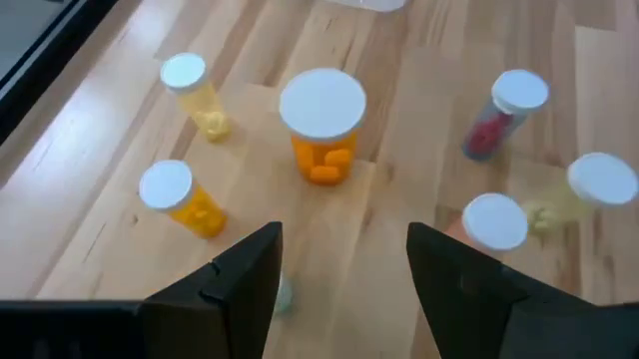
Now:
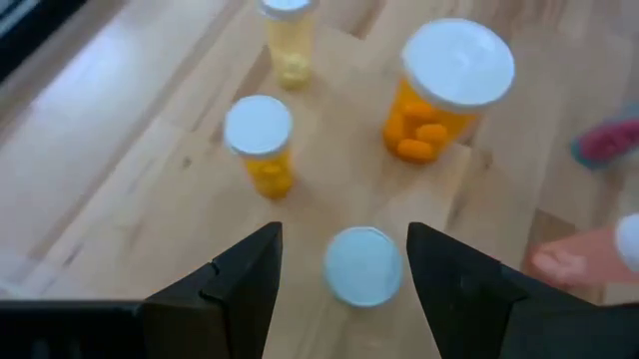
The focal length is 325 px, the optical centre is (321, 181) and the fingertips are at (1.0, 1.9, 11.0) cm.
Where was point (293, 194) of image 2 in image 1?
[225, 231]
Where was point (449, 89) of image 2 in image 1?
[316, 127]
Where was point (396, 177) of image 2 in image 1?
[314, 199]
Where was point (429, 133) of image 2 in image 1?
[334, 158]
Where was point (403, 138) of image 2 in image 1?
[314, 166]
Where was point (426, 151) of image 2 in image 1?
[334, 173]
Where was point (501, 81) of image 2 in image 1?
[355, 111]
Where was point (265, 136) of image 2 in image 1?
[172, 192]
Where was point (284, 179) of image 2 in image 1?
[213, 220]
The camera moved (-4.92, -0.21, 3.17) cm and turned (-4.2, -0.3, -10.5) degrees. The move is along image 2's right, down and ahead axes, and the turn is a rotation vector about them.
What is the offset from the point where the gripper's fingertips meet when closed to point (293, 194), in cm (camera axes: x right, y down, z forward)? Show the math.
In image 1: (225, 231)
Lens distortion: small
Without the rotation = (225, 231) rotated by (4.2, 0.3, 10.5) degrees = (222, 189)
Parallax in x = 222 − 293 = -71 px
Pixels from centre = 222 − 321 = -99 px
Depth = (focal length × move right − pixels from centre × move ahead) ÷ parallax = (325 × (-4.92) − (-99) × 3.17) ÷ (-71) = (-1599 − (-313.83)) ÷ (-71) = -1285.17 ÷ (-71) = 18.1 cm
Right of the camera = (x − centre x) × depth ÷ focal length = (293 − 321) × 18.1 ÷ 325 = -1.6 cm
Down from the camera = (y − centre y) × depth ÷ focal length = (194 − 181) × 18.1 ÷ 325 = 0.7 cm
Offset = (right, down, depth) − fingertips = (-1.6, 0.7, 18.1) − (1.0, 1.9, 11.0) = (-2.6, -1.2, 7.1) cm
Between the fingers? no
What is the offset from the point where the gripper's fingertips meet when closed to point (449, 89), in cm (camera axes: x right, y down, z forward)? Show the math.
In image 1: (316, 127)
Lens distortion: small
Without the rotation = (316, 127) rotated by (4.2, 0.3, 10.5) degrees = (330, 102)
Parallax in x = 330 − 449 = -119 px
Pixels from centre = 330 − 321 = 9 px
Depth = (focal length × move right − pixels from centre × move ahead) ÷ parallax = (325 × (-4.92) − 9 × 3.17) ÷ (-119) = (-1599 − 28.53) ÷ (-119) = -1627.53 ÷ (-119) = 13.7 cm
Right of the camera = (x − centre x) × depth ÷ focal length = (449 − 321) × 13.7 ÷ 325 = 5.4 cm
Down from the camera = (y − centre y) × depth ÷ focal length = (89 − 181) × 13.7 ÷ 325 = -3.9 cm
Offset = (right, down, depth) − fingertips = (5.4, -3.9, 13.7) − (1.0, 1.9, 11.0) = (4.4, -5.8, 2.7) cm
Between the fingers? no
